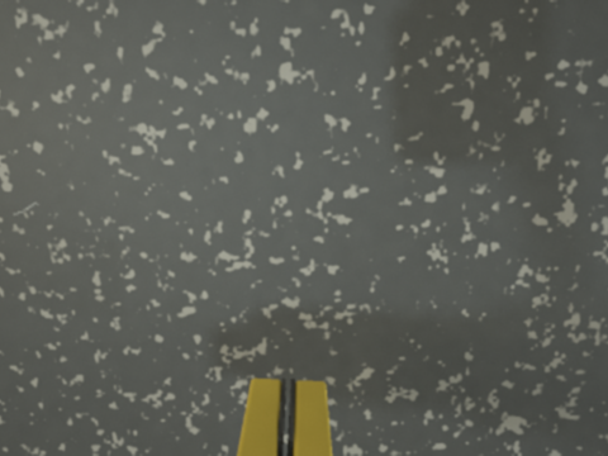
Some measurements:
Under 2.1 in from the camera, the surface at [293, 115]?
No.
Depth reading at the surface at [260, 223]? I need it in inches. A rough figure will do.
Approx. 5 in.
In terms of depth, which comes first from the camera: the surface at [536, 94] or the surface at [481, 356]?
The surface at [536, 94].
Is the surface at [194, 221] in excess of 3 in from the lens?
Yes.
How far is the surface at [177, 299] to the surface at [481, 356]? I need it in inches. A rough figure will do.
Approx. 4 in.
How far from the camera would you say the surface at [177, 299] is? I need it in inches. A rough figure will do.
Approx. 5 in.
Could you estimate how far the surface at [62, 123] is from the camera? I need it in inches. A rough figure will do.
Approx. 5 in.
